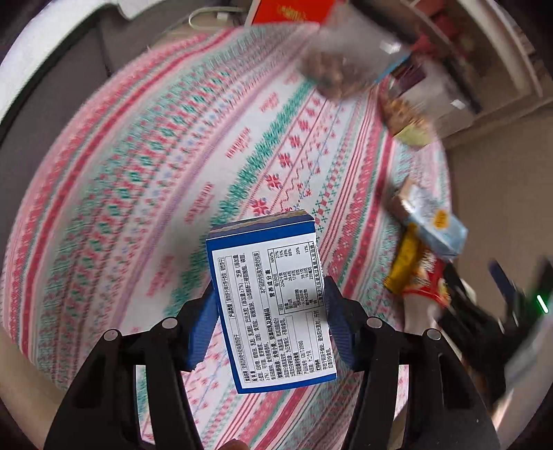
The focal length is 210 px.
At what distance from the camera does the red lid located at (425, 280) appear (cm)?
20.4 centimetres
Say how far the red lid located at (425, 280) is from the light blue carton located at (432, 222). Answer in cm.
7.6 centimetres
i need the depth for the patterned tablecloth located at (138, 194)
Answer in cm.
16.2 centimetres
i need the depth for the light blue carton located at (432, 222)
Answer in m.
0.218 metres
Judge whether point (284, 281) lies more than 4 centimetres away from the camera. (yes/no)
Yes
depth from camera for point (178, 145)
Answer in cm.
17.9 centimetres
